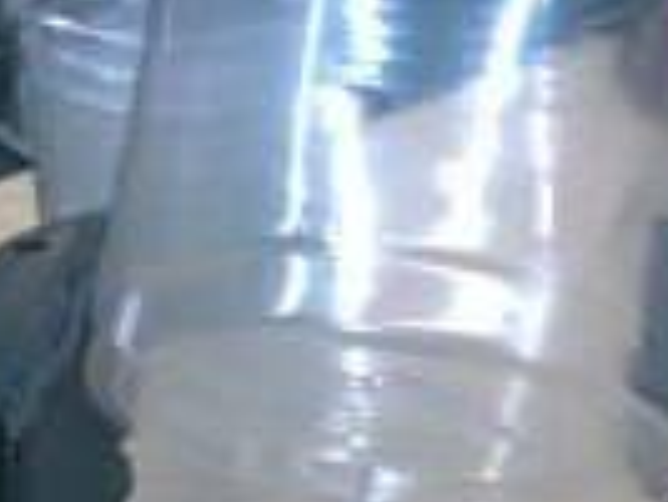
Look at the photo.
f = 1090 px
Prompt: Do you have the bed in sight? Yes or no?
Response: No.

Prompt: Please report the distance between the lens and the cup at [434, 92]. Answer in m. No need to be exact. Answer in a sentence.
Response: The camera is 0.08 m from the cup at [434, 92].

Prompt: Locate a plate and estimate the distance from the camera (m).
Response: I can't see the plate here.

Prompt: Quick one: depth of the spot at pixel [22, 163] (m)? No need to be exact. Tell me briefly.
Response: Around 1.90 m.

